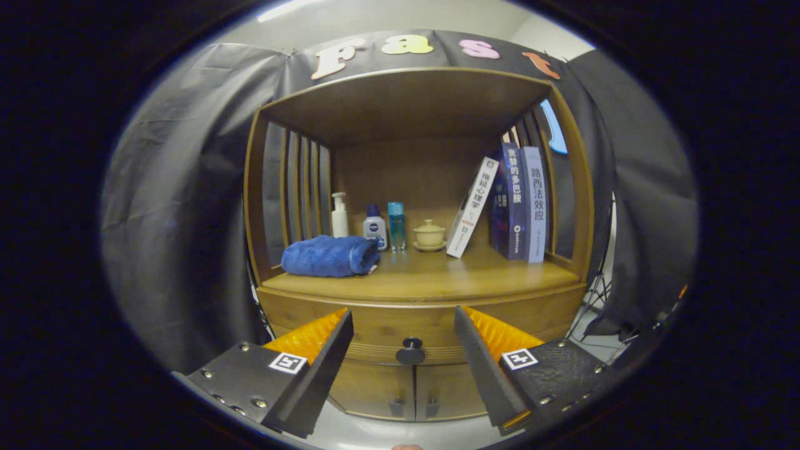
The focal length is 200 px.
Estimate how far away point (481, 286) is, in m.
0.27
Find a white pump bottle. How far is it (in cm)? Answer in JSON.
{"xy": [339, 215], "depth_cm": 52.1}
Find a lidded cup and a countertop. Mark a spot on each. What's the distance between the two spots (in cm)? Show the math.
Lidded cup: pixel (429, 234), depth ≈ 47.6 cm
Countertop: pixel (437, 278), depth ≈ 31.2 cm
Gap across the image ≈ 7.8 cm
Depth gap = 47.6 − 31.2 = 16.4 cm
Straight-line distance = √(gap across the image² + depth gap²) = √(7.8² + 16.4²) = 18.2 cm
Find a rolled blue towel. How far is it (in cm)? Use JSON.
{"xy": [329, 255], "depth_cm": 32.4}
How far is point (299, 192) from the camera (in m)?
0.41
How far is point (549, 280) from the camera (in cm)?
24.1
